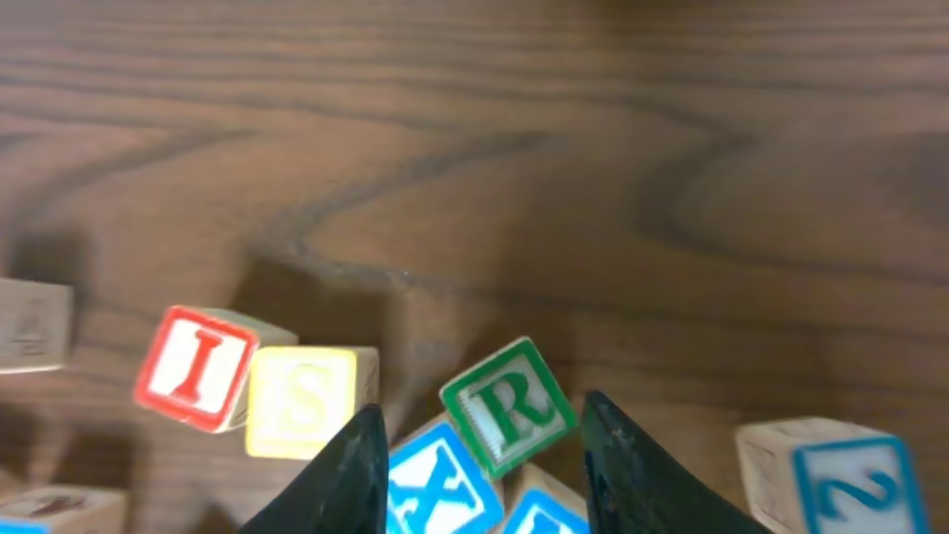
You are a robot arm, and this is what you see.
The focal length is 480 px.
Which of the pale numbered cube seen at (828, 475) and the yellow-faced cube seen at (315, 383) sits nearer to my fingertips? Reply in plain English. Of the two candidates, the pale numbered cube seen at (828, 475) and the yellow-faced cube seen at (315, 383), the one nearest the TCP is the yellow-faced cube.
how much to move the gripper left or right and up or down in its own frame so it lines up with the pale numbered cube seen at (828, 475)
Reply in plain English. To center the pale numbered cube seen at (828, 475) on the tool axis, the gripper moves 0.096 m right and 0.033 m down.
